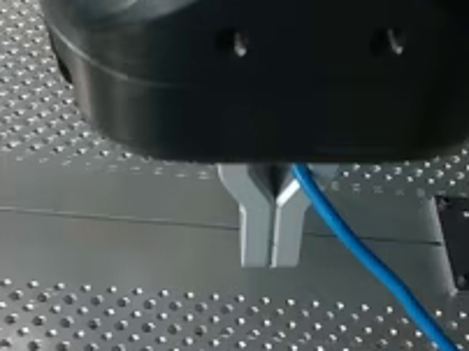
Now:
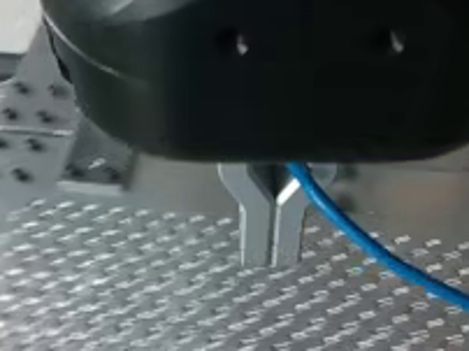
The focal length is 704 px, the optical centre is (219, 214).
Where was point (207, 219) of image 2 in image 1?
out of view
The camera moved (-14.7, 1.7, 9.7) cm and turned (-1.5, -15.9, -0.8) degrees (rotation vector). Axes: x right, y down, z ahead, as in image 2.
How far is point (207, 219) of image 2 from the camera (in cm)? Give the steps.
Match in image 1: out of view, so can't triangulate
Depth ≈ 49.3 cm
